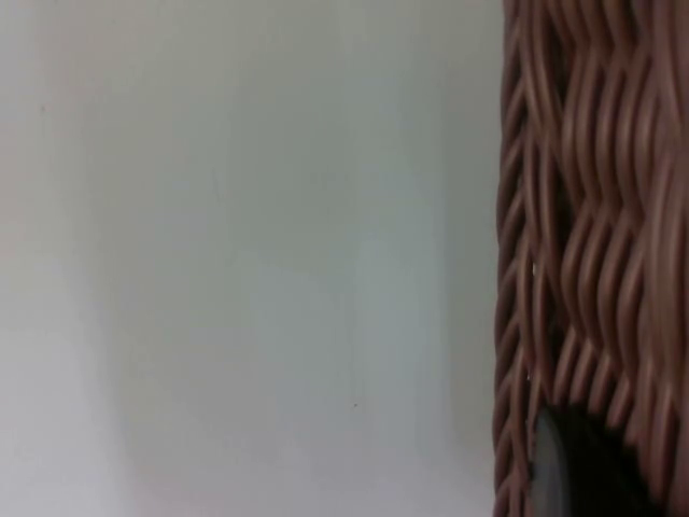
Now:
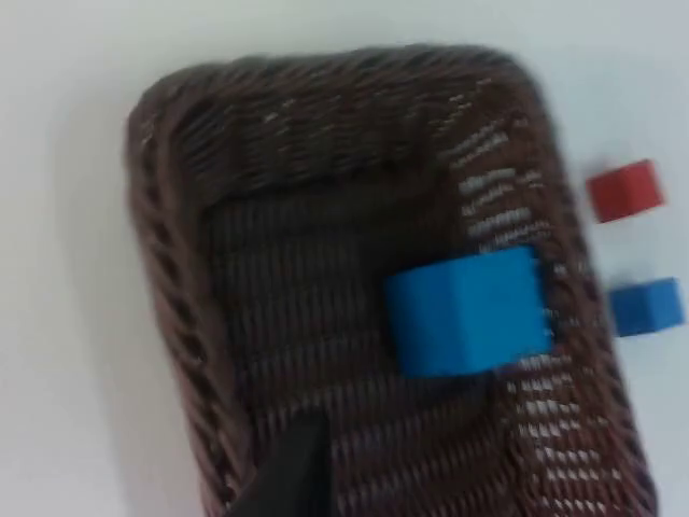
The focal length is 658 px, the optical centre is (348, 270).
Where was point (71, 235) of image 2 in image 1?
out of view
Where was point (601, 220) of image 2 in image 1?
out of view
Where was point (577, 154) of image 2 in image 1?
out of view
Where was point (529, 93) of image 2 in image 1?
out of view
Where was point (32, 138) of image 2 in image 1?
out of view
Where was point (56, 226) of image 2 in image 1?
out of view
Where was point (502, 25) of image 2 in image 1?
out of view
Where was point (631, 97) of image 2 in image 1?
out of view
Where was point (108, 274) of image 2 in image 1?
out of view
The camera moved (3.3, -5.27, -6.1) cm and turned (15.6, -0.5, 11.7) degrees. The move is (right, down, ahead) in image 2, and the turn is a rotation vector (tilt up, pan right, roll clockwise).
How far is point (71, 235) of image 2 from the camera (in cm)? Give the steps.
In image 1: out of view, so can't triangulate
Depth by eye ≈ 25.9 cm
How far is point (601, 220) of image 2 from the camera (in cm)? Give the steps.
In image 1: out of view, so can't triangulate
Depth by eye ≈ 36.2 cm
